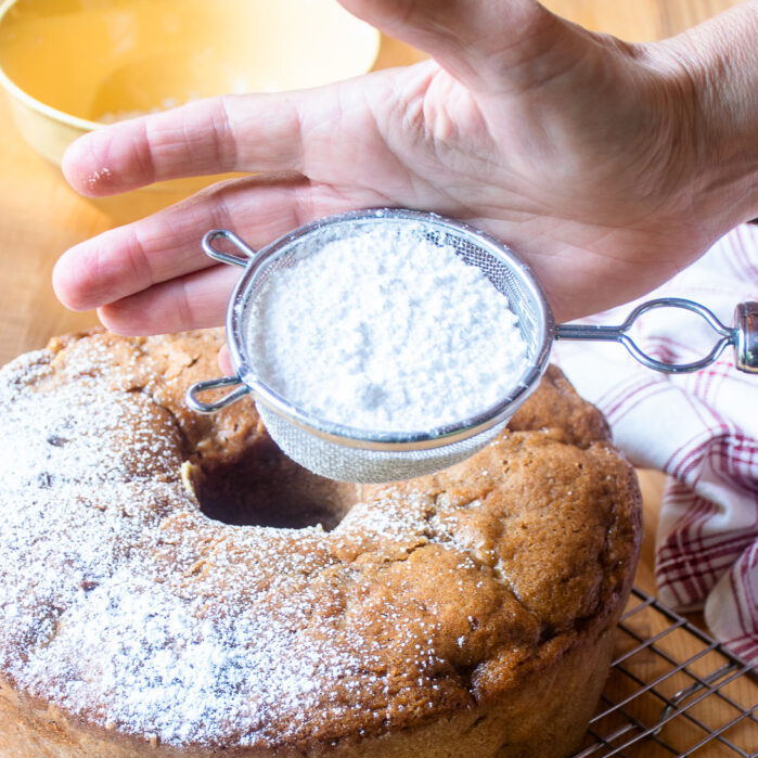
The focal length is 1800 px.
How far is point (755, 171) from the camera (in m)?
0.580
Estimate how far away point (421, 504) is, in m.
0.568
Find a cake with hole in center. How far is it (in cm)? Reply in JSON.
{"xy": [261, 604], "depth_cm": 53.3}
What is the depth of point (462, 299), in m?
0.541
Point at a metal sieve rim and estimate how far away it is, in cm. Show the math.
Location: (367, 435)
Opposite edges: (227, 330), (551, 344)
Apparent size = √((551 − 227)² + (344 − 330)²) = 324 px
True size ≈ 9.3 cm
Depth = focal length × true size / apparent size = 1800 × 9.3 / 324 = 51.7 cm
